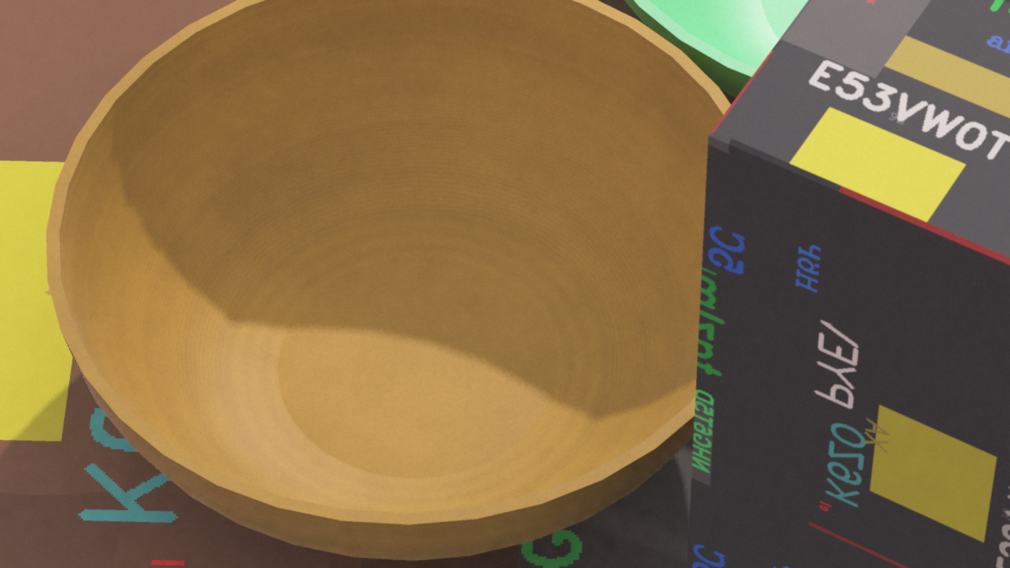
Compute the depth of the bowl @ <394, 265> in camera coordinates. Measure in m.
0.93 m

Range to the surface at <55, 192>? Measure in m.
0.88 m

Out of the surface at <326, 424> and the surface at <919, 290>, which is closer in?
the surface at <919, 290>

Tell me the distance between the camera and the surface at <229, 394>. Measure in m.
0.90 m

Which of the two, the surface at <596, 89> or the surface at <933, 37>, is further from the camera?
the surface at <596, 89>

